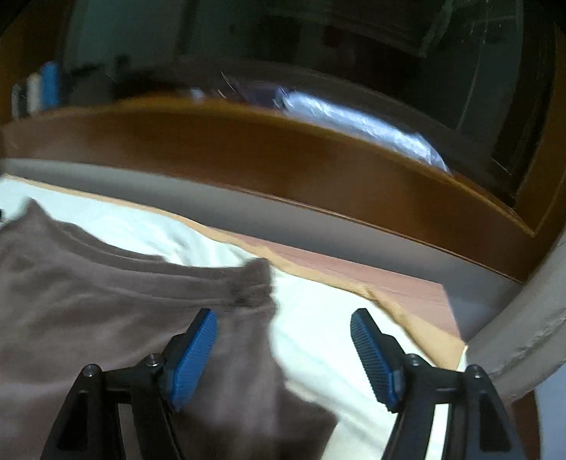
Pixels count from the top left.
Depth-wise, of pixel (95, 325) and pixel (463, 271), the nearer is pixel (95, 325).
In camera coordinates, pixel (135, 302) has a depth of 16.6cm.
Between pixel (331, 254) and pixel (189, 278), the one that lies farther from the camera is pixel (331, 254).
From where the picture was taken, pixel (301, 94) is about 26.6cm away.
